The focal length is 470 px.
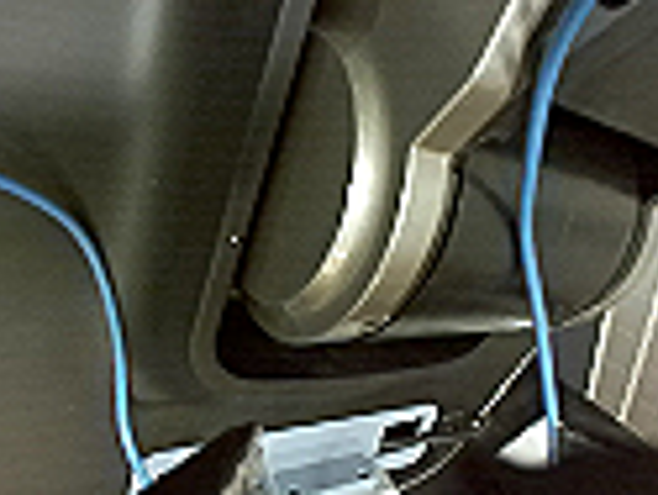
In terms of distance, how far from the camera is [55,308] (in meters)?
0.178

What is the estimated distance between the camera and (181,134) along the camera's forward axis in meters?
0.173

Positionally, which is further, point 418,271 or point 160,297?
point 160,297

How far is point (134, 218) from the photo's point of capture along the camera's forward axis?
18.1cm

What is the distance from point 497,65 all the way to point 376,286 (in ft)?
0.215

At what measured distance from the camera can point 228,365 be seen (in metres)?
0.206

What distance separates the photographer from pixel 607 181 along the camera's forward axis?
0.188m

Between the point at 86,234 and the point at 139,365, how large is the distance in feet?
0.211

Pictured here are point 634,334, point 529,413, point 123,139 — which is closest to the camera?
point 123,139

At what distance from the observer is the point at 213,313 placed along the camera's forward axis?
0.608 feet

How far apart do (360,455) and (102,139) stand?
0.245 m

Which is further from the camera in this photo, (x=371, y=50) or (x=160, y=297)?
(x=160, y=297)

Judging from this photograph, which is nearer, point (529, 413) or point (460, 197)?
point (460, 197)

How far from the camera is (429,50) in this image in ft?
0.417

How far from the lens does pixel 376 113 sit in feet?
0.445

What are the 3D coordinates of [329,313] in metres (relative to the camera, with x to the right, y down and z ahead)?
(0.000, 0.021, 0.149)

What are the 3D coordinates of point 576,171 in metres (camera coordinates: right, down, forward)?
(0.090, -0.028, 0.175)

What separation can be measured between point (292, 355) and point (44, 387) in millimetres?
112

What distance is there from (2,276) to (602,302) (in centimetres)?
25.2

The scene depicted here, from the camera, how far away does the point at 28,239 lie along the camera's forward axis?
0.164 metres

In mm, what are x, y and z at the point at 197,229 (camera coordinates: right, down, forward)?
(-50, -7, 177)

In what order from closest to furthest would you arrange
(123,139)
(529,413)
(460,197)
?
(460,197), (123,139), (529,413)

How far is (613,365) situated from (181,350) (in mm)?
1507
